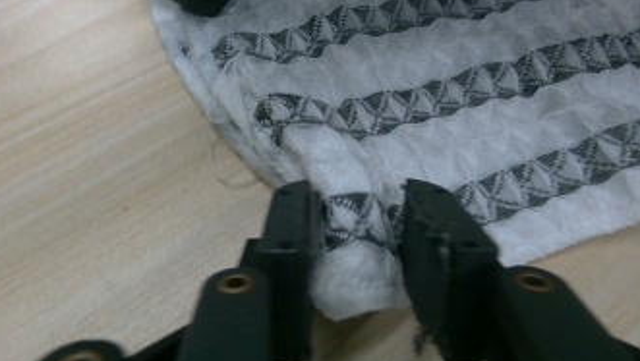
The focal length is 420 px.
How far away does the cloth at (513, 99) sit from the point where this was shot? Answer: Around 11.8 centimetres.
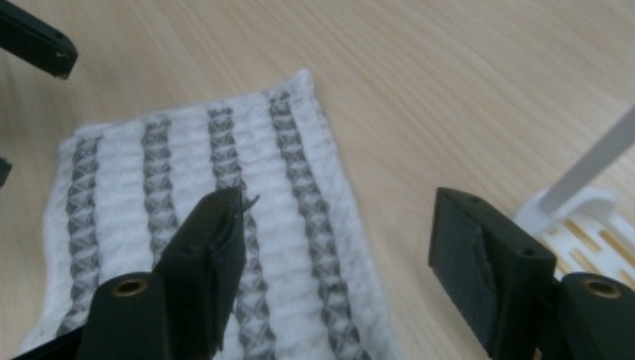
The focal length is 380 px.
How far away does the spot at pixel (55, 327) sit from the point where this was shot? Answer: Around 15.1 centimetres.
